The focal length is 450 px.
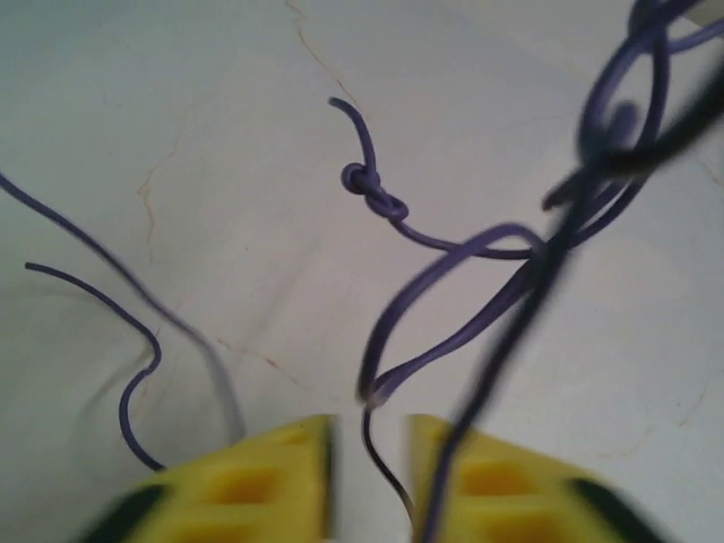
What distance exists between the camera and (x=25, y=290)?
127 mm

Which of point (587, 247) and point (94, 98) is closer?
point (94, 98)

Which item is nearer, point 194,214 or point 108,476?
point 108,476

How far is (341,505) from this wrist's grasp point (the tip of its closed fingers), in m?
0.044

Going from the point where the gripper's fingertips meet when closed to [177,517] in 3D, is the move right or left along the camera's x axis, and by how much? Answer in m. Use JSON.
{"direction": "left", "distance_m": 0.025}

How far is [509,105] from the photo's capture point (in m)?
0.242

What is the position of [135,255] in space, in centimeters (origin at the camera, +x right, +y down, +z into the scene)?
(-7.3, -0.5, 14.2)

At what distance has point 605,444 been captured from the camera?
15.7 cm

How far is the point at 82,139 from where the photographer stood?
15.6cm

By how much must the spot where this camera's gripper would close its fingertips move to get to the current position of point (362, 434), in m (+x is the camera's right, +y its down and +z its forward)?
(-0.002, 0.015, 0.041)

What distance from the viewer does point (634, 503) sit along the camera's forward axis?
14.8 cm

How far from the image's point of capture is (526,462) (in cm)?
6.9

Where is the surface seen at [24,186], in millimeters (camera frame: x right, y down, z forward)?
(-109, -27, 142)

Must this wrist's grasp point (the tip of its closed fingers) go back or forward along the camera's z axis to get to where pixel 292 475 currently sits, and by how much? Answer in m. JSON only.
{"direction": "back", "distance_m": 0.026}

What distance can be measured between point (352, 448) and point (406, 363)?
0.032m

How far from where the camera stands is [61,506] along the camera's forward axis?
4.19 inches

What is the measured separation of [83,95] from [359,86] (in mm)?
116

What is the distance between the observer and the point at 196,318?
0.138 metres

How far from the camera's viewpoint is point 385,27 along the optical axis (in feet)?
0.803

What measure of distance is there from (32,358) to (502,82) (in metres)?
0.251

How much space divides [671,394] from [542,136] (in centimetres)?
13.8

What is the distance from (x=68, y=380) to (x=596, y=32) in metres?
0.377

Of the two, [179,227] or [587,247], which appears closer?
[179,227]

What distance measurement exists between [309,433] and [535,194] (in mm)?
173

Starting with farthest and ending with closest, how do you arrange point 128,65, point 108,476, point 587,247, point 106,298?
point 587,247, point 128,65, point 106,298, point 108,476

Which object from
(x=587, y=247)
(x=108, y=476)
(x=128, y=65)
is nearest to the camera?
(x=108, y=476)

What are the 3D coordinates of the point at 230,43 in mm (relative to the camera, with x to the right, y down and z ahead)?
(-61, -104, 203)
